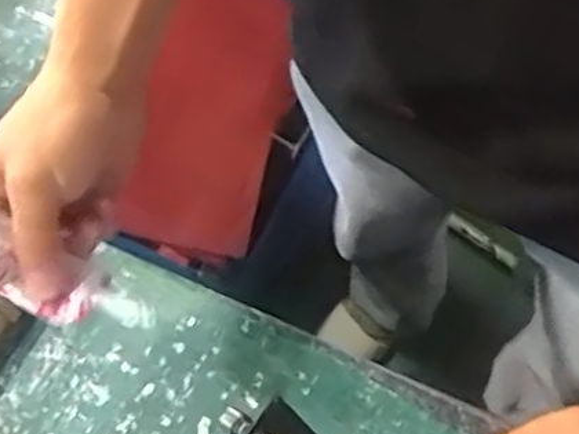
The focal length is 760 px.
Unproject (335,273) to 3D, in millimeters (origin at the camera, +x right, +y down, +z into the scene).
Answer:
(77, 94, 1268)

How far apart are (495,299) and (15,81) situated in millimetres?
811

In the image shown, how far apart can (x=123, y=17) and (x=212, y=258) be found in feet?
2.555

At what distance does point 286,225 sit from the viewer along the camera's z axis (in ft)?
3.986

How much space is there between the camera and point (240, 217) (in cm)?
118.5

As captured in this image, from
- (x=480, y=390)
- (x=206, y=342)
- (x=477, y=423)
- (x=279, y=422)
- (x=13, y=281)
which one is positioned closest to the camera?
(x=13, y=281)

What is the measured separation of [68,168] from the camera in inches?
15.08

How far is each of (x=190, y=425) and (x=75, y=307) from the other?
16.8 cm

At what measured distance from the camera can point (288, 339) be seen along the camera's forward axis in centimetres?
54.5

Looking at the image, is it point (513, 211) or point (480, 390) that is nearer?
point (513, 211)

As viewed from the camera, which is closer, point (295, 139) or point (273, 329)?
point (273, 329)

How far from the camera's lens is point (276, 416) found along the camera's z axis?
0.439 m

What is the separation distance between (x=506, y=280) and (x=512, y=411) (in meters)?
0.227

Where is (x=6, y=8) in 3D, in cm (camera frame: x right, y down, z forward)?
(-25.5, -18.8, 70.8)

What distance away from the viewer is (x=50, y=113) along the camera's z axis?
385 millimetres

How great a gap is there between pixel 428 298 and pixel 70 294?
0.826 metres

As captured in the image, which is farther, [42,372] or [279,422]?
[42,372]

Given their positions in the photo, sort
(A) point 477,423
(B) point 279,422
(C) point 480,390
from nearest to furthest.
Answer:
1. (B) point 279,422
2. (A) point 477,423
3. (C) point 480,390

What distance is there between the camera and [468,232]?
4.231ft

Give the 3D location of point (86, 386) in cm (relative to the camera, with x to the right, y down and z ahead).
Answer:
(-14.2, 11.9, 54.6)

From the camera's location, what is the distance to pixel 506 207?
1.496 ft

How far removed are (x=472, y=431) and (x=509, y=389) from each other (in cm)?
59.1

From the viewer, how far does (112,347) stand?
1.817 ft
